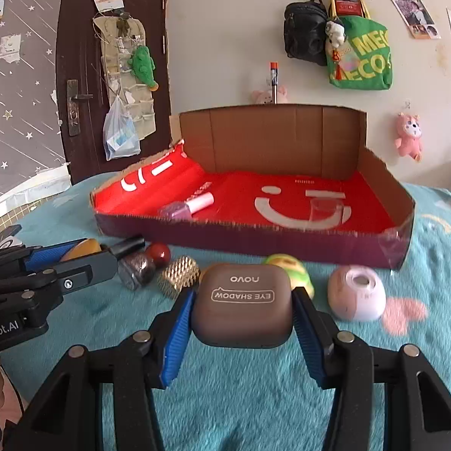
Starting from the centre of the picture, which direction leads toward the pink compact, left or right?
right

Turning the photo upside down by flipping it top to bottom, on which side would the pink compact appear, left or right?
right

